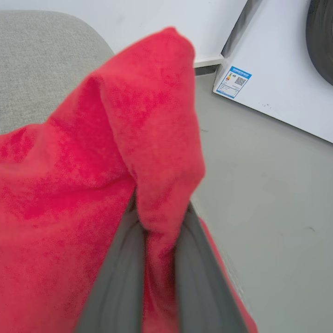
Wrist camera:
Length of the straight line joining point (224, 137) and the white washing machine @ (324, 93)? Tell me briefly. Around 13.6 inches.
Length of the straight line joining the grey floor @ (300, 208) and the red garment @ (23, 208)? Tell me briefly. Around 30.1 inches.
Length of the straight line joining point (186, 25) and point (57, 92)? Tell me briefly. Around 22.3 inches.
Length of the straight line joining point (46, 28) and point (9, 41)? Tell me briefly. Around 2.2 inches.
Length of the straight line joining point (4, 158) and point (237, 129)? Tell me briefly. Around 29.4 inches.
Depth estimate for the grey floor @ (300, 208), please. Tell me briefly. Close to 27.4 inches.
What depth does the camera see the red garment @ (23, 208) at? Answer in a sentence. It's roughly 4.3 inches from the lens.
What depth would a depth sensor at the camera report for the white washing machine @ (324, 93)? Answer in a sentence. That's 28.9 inches.
